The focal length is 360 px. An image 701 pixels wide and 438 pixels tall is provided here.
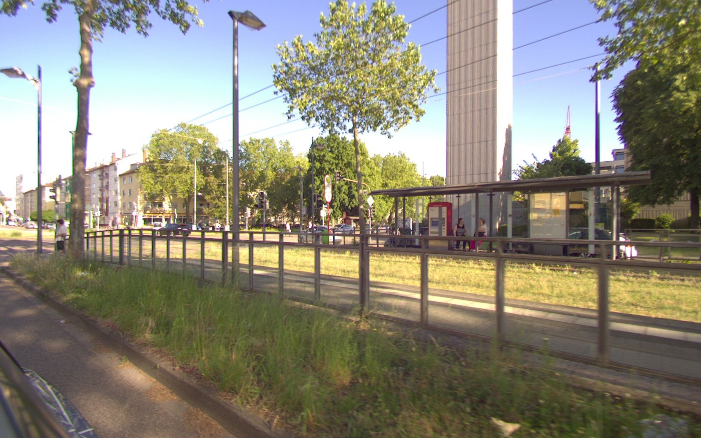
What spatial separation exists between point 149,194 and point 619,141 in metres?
82.1

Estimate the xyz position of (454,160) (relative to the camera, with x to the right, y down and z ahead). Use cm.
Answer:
(1101, -561, 3662)

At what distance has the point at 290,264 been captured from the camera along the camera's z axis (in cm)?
1265

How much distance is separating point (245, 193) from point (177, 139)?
55.2ft

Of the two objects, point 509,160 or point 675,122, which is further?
point 509,160

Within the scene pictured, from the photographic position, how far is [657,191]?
28.0 metres

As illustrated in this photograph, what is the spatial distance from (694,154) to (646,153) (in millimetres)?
2888

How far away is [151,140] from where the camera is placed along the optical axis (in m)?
75.4

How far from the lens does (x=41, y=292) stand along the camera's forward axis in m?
7.24

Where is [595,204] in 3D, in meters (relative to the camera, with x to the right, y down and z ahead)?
(8.37, -0.43, 12.16)

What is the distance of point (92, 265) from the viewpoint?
409 inches

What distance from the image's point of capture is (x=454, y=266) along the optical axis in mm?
11707

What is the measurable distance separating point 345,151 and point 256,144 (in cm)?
2305

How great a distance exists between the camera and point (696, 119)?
24.8 m

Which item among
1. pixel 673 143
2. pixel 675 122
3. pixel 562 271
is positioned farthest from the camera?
pixel 673 143

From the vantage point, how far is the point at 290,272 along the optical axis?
1049 centimetres

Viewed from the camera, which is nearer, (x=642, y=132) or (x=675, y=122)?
(x=675, y=122)

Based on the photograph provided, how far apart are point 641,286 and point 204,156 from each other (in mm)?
75330

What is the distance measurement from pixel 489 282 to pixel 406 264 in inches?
174

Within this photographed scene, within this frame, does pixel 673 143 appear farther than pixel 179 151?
No

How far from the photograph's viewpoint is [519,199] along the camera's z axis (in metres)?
35.3

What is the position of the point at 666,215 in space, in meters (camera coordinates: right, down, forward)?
(32.50, -0.24, 36.88)

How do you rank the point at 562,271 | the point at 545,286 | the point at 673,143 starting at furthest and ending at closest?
the point at 673,143
the point at 562,271
the point at 545,286
